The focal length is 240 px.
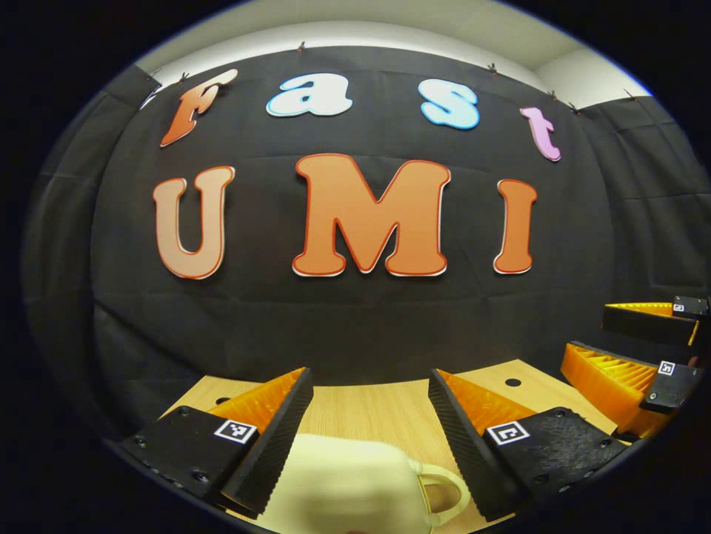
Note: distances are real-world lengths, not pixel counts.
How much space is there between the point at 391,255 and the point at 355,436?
518 mm

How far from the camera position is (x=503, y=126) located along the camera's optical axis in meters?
0.516

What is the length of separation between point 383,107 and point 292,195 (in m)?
0.372

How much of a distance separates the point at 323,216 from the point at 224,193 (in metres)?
0.290

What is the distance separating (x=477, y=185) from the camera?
0.557m

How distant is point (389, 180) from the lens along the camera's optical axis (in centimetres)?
54.0

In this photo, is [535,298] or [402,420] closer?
[402,420]

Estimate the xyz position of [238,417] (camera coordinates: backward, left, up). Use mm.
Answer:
(-81, 58, -81)

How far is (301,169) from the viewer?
528mm

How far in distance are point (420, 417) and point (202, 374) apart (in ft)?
2.460

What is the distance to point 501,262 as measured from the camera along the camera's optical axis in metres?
0.603

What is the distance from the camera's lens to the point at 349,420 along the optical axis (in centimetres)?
49.9

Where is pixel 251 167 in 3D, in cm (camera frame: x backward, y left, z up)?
(-53.0, 27.7, 29.3)

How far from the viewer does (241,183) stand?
53.6cm

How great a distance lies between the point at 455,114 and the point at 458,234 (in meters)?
0.415

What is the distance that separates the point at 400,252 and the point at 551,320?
66.8cm

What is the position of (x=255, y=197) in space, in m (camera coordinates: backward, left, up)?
(-0.541, 0.254, 0.198)

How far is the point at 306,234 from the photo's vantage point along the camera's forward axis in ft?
1.822

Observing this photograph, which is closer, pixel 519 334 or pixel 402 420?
pixel 402 420

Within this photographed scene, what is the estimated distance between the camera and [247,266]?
22.56 inches
